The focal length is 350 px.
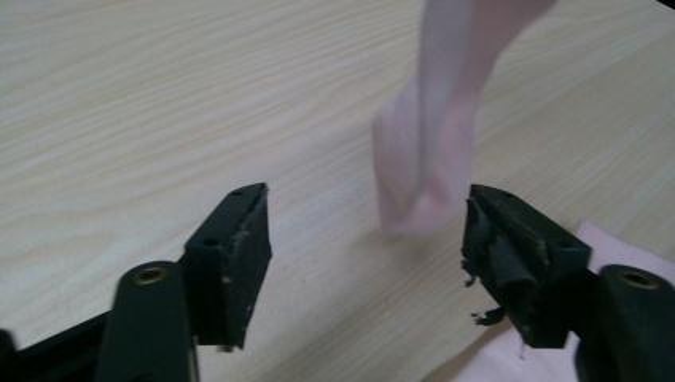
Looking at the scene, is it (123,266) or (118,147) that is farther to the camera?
(118,147)

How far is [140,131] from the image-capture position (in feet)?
0.586

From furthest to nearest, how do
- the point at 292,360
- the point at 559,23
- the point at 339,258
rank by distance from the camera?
the point at 559,23 > the point at 339,258 > the point at 292,360

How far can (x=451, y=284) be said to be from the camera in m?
0.152

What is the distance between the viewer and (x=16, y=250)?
13.9 cm

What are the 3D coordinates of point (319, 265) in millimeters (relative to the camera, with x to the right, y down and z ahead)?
(-8, 32, 150)

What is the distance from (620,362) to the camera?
2.10 inches

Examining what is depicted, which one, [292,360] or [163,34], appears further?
[163,34]

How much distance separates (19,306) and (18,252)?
0.024 metres

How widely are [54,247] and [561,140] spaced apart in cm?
27.0

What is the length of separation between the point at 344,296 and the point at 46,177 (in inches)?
5.78

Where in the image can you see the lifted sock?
[427,150]

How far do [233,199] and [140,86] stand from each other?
15.0cm

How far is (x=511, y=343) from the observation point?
0.140 meters

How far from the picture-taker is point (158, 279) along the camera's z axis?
66 millimetres

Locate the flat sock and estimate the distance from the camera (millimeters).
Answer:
(612, 242), 173 millimeters

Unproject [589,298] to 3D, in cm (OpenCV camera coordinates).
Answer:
(5.1, 2.2, 6.9)

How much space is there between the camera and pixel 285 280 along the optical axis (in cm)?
14.5

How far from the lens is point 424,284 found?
151 millimetres
